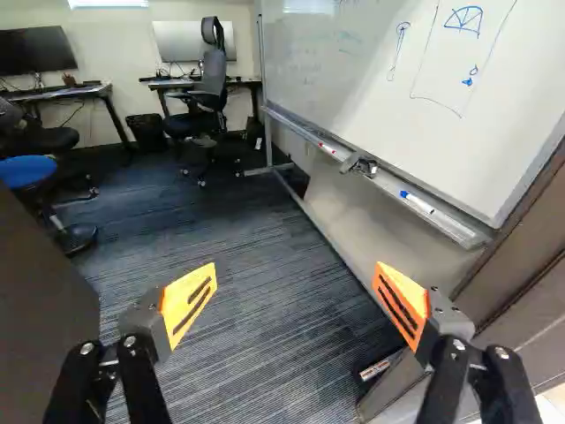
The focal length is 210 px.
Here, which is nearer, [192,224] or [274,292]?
[274,292]

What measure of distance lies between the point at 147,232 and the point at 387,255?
1.566 m

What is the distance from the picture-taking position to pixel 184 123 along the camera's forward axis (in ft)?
5.884

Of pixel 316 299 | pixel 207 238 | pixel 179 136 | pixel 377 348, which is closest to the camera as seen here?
pixel 377 348

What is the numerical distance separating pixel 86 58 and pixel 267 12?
7.030 feet

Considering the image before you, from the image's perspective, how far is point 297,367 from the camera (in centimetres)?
87.4

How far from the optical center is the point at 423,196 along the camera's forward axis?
2.122 feet

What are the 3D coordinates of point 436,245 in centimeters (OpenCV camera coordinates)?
(55.4, 9.2, 79.4)

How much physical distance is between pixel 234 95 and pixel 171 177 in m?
1.513

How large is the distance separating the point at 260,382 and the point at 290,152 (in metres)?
2.047

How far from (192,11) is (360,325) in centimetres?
333.5

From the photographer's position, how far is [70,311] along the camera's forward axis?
831mm

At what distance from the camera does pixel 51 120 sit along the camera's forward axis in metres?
2.261

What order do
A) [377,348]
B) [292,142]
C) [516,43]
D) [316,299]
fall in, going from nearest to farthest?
[516,43], [377,348], [316,299], [292,142]

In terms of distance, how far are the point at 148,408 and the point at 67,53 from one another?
3.272 m

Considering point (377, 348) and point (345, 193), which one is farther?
point (345, 193)

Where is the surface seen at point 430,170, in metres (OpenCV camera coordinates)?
(0.413, -0.148, 0.618)

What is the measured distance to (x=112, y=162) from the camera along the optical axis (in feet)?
7.800

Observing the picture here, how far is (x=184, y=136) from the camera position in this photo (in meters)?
1.785

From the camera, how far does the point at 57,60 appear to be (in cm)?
192.2

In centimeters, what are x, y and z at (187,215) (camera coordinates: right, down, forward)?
(-81.0, -3.9, 165.3)

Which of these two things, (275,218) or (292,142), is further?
(292,142)

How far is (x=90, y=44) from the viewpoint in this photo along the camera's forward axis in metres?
2.047
